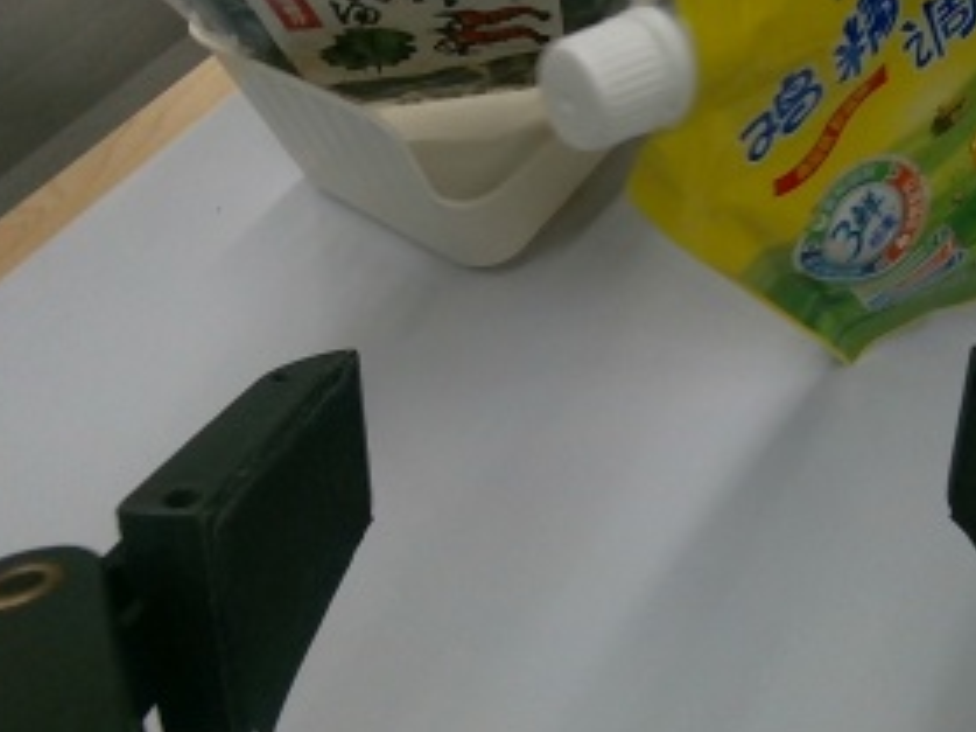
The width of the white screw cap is 0.027 metres.
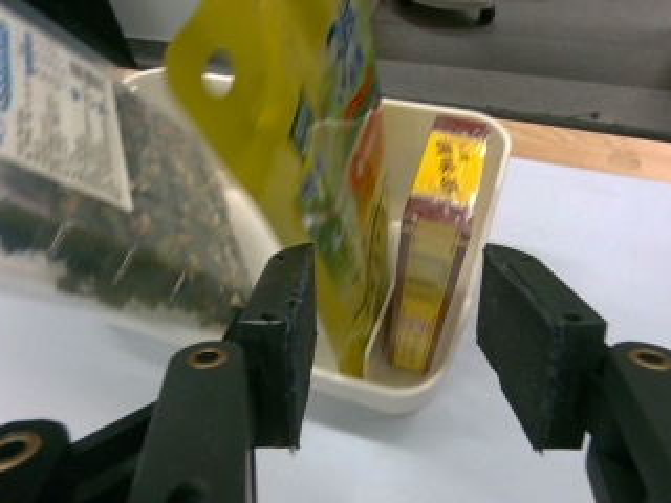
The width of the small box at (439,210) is 0.023 metres.
